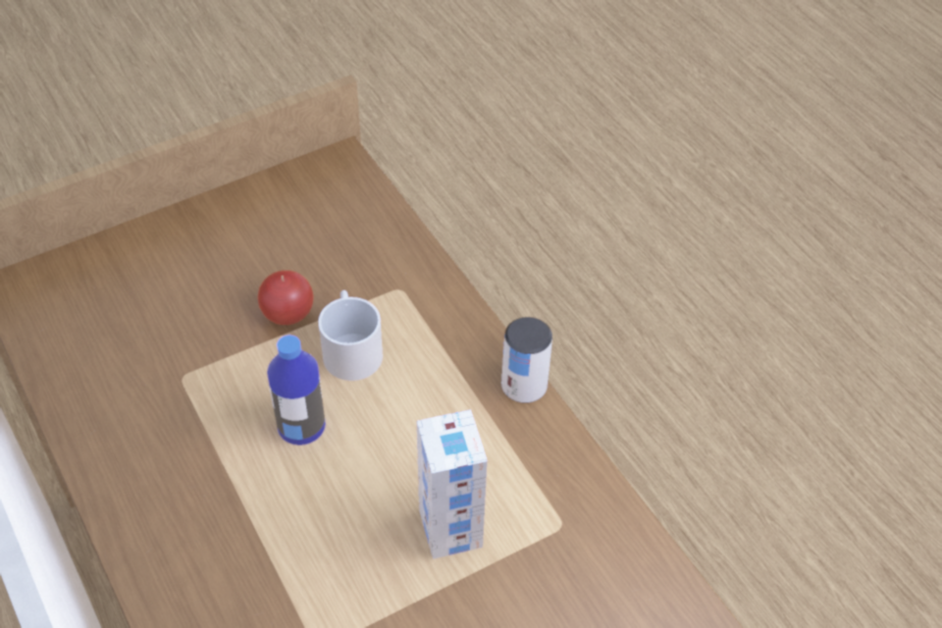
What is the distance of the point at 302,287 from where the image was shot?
178.1 centimetres

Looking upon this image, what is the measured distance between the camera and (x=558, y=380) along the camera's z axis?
2609 mm

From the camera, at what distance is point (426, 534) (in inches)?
62.63

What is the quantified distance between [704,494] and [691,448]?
0.109 m

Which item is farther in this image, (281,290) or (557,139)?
(557,139)

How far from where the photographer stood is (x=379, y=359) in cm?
176.1

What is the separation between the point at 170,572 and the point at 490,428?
47.3 centimetres

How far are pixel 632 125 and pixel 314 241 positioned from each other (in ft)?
4.704

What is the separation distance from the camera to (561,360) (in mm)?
2643

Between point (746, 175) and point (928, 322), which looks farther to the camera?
point (746, 175)

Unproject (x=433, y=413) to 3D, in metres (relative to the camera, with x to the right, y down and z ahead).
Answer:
(-0.054, 0.142, 1.721)

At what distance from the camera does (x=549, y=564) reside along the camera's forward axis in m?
1.572

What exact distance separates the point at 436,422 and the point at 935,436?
4.871 ft

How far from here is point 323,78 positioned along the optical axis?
127.50 inches

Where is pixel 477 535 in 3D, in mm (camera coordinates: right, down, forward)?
(8, 285, 1555)

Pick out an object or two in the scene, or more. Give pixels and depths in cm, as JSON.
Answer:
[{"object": "box", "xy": [451, 483], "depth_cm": 144.1}, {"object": "mug", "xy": [349, 329], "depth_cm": 179.7}]

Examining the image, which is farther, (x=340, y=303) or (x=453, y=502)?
(x=340, y=303)

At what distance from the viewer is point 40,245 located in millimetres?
1893
